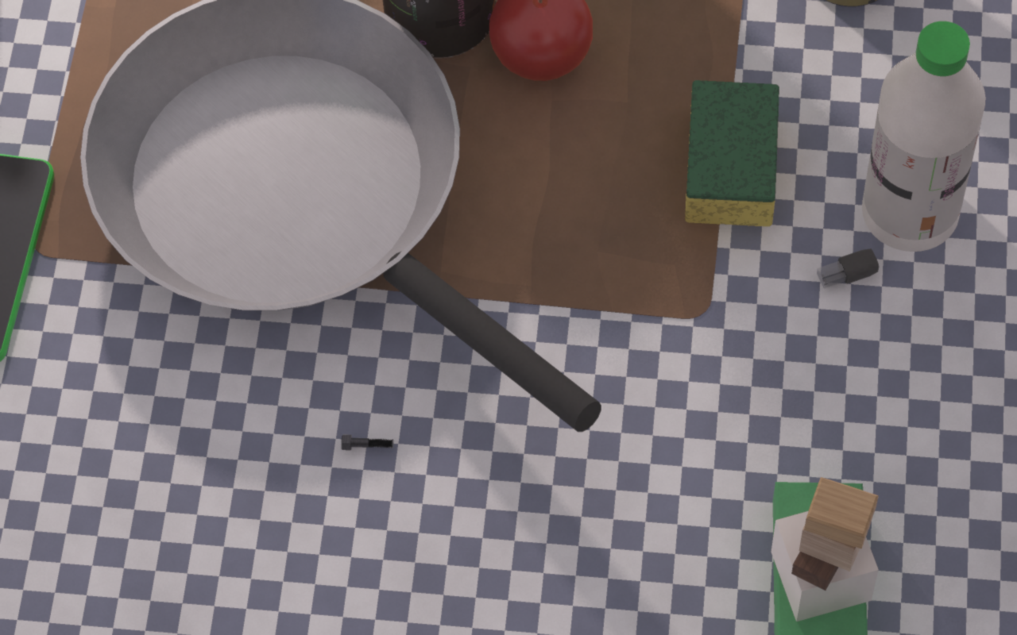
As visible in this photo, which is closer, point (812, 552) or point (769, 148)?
point (812, 552)

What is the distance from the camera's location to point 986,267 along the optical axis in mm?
1773

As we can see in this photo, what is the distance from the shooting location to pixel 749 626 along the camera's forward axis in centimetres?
166.3

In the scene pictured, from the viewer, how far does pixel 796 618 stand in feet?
5.340

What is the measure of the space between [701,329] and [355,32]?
0.303 meters

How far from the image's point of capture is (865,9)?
73.50 inches

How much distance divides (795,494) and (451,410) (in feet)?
0.726

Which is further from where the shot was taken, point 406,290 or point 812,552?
point 406,290

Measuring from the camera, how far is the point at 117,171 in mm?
1801

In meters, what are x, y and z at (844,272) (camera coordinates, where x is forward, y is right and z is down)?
(1.762, 0.211, -0.028)

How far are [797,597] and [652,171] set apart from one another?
33.3 cm

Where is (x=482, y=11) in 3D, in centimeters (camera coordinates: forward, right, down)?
(182.9, -1.7, -19.9)

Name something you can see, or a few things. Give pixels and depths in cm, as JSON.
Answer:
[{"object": "plug", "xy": [848, 268], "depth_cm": 175.9}, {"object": "bolt", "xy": [364, 442], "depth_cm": 171.8}]

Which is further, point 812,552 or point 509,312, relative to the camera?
point 509,312

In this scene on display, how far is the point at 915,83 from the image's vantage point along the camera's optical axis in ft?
5.400

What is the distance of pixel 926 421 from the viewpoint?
1.723 m

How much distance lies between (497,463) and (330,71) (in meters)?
0.304

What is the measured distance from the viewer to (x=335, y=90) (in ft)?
6.043
